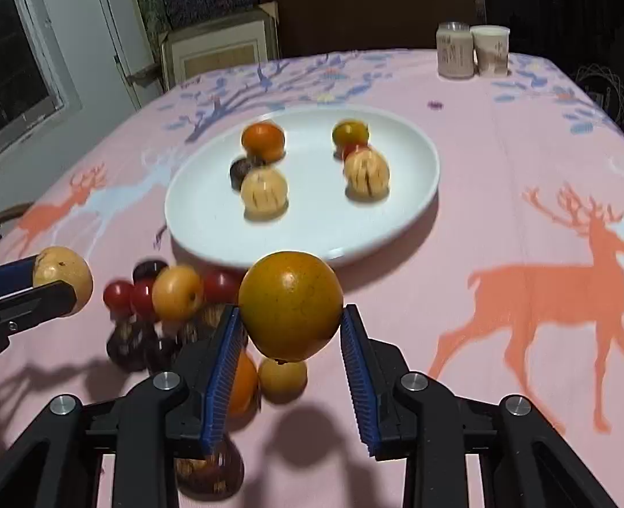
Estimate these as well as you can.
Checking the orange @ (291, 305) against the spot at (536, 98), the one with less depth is the orange @ (291, 305).
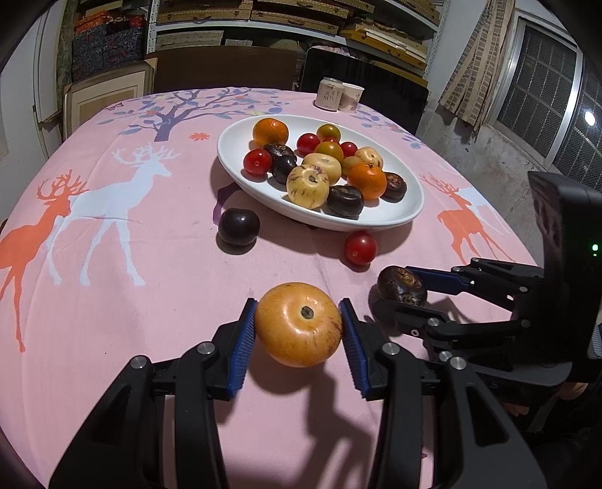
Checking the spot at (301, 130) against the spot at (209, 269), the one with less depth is the spot at (209, 269).
